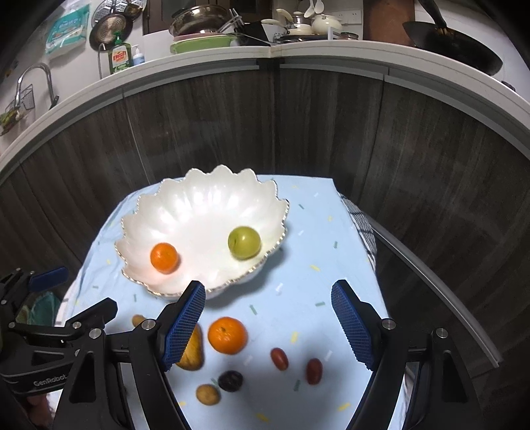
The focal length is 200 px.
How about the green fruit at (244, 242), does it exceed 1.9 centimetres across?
Yes
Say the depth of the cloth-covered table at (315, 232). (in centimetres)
Estimated at 34.8 centimetres.
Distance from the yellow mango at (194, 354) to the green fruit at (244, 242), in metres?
Just about 0.164 metres.
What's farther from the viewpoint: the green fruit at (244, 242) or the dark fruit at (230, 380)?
The green fruit, it's more distant.
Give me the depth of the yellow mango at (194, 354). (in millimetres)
Approximately 190 millimetres.
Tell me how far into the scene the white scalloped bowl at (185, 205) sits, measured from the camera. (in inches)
Maybe 15.4 inches.
